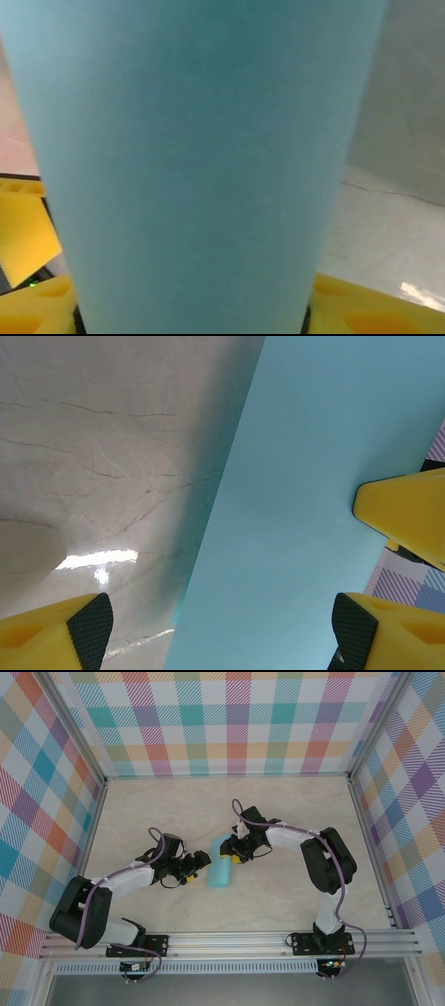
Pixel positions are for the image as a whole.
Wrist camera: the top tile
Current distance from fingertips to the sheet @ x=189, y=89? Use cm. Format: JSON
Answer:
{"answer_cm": 6.4}
